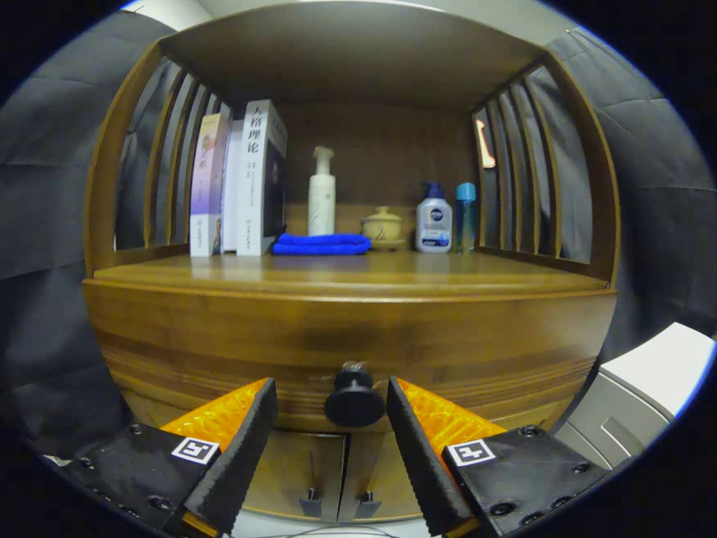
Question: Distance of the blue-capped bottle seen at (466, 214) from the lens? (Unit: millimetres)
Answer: 434 millimetres

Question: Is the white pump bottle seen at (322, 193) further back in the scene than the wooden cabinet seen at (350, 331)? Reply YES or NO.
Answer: YES

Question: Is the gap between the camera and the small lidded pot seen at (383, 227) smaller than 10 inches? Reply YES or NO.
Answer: NO

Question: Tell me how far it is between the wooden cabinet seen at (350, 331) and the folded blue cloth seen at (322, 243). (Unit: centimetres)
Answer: 20.4 centimetres

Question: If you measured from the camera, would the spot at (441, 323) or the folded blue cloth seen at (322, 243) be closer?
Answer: The spot at (441, 323)

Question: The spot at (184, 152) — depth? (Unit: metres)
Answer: 0.306 metres

